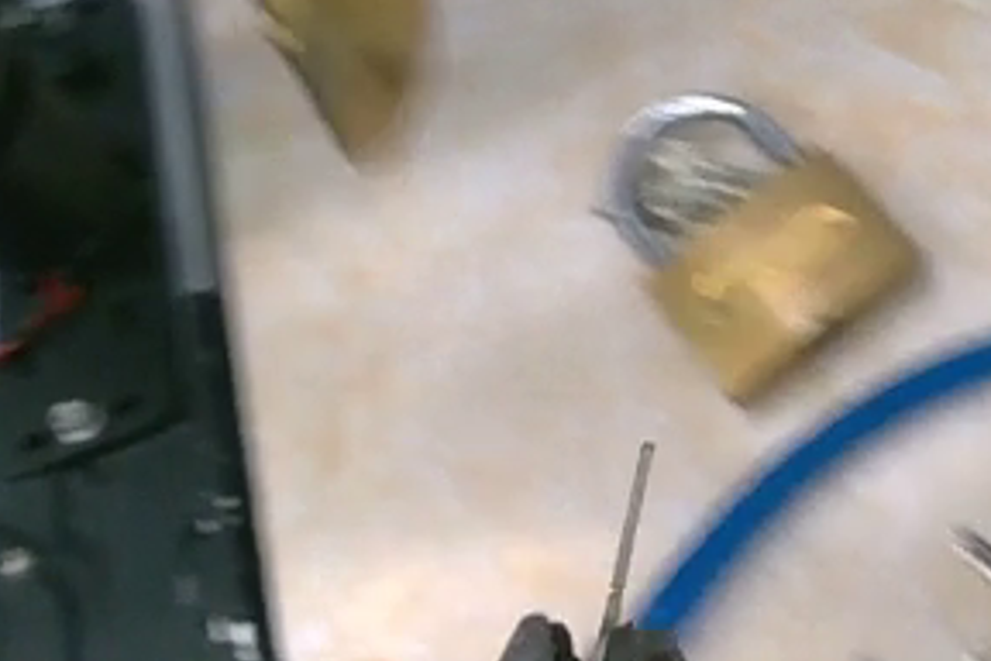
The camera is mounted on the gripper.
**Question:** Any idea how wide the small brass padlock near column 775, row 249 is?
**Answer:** 6 cm

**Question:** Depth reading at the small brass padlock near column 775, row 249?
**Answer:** 42 cm

